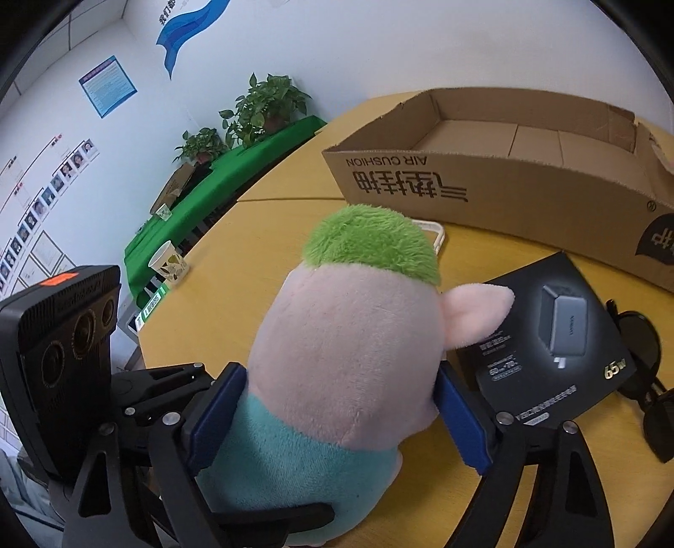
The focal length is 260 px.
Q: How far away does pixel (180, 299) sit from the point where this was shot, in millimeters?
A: About 435 millimeters.
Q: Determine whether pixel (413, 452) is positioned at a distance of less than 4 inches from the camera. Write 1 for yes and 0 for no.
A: 0
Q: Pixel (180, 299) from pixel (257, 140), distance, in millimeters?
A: 1174 millimeters
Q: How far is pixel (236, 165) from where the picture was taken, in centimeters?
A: Maybe 103.8 centimeters.
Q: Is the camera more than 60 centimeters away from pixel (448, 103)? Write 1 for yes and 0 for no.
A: 0
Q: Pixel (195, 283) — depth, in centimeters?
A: About 43.8 centimeters.
